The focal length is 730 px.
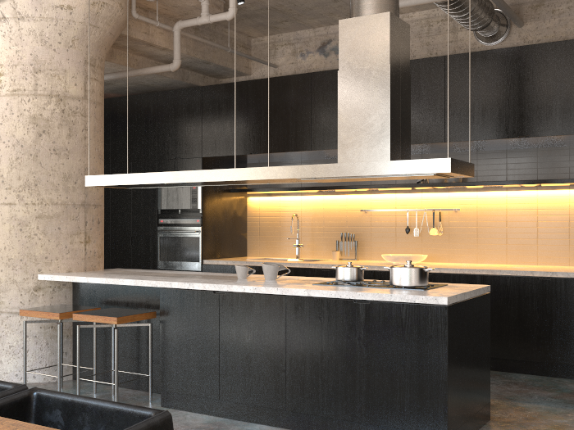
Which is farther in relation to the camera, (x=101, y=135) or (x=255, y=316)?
(x=101, y=135)

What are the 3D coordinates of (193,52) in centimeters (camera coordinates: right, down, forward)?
(-108, -189, 839)

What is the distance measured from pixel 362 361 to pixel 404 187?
3.74 metres

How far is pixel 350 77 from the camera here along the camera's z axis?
16.4 feet

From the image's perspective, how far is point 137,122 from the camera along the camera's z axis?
9099 millimetres

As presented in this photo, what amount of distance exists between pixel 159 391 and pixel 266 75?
486cm

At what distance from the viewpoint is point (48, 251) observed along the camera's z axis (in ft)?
20.4

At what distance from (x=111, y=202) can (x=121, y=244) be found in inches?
22.3

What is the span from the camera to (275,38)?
9.32 metres

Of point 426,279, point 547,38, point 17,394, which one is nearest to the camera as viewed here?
point 17,394

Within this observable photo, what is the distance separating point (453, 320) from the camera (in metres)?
4.45

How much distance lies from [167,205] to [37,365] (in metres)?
3.13

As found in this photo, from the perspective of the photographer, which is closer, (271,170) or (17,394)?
(17,394)

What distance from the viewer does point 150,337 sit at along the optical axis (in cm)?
558

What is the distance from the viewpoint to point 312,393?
15.7 ft

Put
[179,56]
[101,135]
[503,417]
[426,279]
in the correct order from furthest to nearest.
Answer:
[179,56], [101,135], [503,417], [426,279]

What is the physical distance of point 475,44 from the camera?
26.6 feet

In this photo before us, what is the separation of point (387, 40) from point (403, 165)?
33.3 inches

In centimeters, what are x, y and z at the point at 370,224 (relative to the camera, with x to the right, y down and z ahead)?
(97, 11, 865)

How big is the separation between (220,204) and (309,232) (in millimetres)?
1148

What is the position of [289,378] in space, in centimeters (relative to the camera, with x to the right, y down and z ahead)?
(2, 110, 486)

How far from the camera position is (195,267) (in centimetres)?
863

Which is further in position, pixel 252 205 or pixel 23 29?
pixel 252 205
